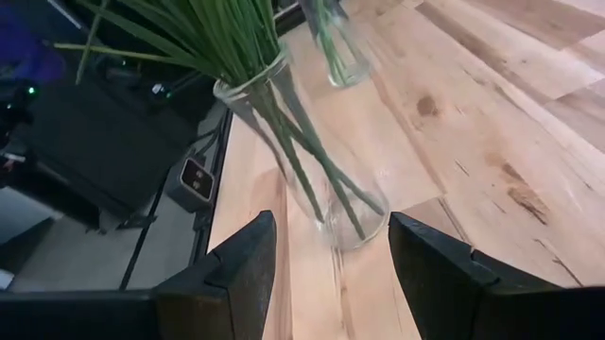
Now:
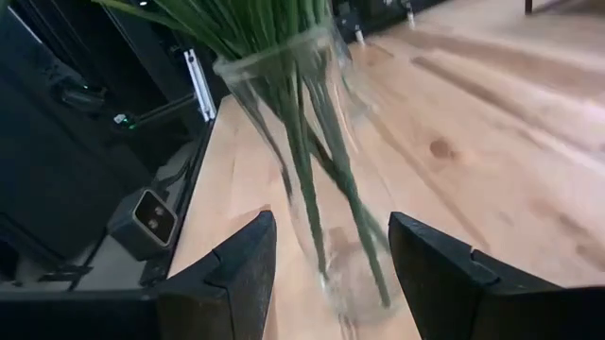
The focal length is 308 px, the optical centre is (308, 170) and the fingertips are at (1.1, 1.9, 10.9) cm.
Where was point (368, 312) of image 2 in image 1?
[351, 243]
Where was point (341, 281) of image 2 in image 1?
[336, 223]
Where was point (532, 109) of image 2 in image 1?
[512, 61]
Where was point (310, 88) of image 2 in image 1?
[282, 93]
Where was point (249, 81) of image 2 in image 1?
[243, 99]
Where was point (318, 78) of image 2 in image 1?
[287, 86]
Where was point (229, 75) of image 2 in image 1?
[230, 96]
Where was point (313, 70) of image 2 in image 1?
[282, 81]
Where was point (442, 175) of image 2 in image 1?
[423, 132]
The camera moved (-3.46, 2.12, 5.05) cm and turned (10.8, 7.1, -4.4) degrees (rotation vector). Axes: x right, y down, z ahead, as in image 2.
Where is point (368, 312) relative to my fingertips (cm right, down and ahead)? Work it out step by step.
Same point in image 1: (351, 243)
Lens distortion: small
Corrected for the turn = (351, 243) rotated by (-10.8, -7.1, 4.4) degrees = (306, 309)
Disparity in x = 306 − 368 = -62 px
Pixels from centre = 306 − 308 = -2 px
Depth = (focal length × move right − pixels from centre × move ahead) ÷ disparity = (308 × (-3.46) − (-2) × 5.05) ÷ (-62) = (-1065.68 − (-10.1)) ÷ (-62) = -1055.58 ÷ (-62) = 17.0 cm
Right of the camera = (x − centre x) × depth ÷ focal length = (368 − 308) × 17.0 ÷ 308 = 3.3 cm
Down from the camera = (y − centre y) × depth ÷ focal length = (312 − 170) × 17.0 ÷ 308 = 7.8 cm
Offset = (right, down, depth) − fingertips = (3.3, 7.8, 17.0) − (1.1, 1.9, 10.9) = (2.2, 5.9, 6.1) cm
Between the fingers? no
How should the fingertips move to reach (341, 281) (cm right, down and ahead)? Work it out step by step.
Same point in image 1: (336, 223)
Lens distortion: small
Corrected for the turn = (336, 223) rotated by (-10.8, -7.1, 4.4) degrees = (291, 286)
Disparity in x = 291 − 341 = -50 px
Pixels from centre = 291 − 308 = -17 px
Depth = (focal length × move right − pixels from centre × move ahead) ÷ disparity = (308 × (-3.46) − (-17) × 5.05) ÷ (-50) = (-1065.68 − (-85.85)) ÷ (-50) = -979.83 ÷ (-50) = 19.6 cm
Right of the camera = (x − centre x) × depth ÷ focal length = (341 − 308) × 19.6 ÷ 308 = 2.1 cm
Down from the camera = (y − centre y) × depth ÷ focal length = (281 − 170) × 19.6 ÷ 308 = 7.1 cm
Offset = (right, down, depth) − fingertips = (2.1, 7.1, 19.6) − (1.1, 1.9, 10.9) = (1.0, 5.2, 8.7) cm
Between the fingers? no
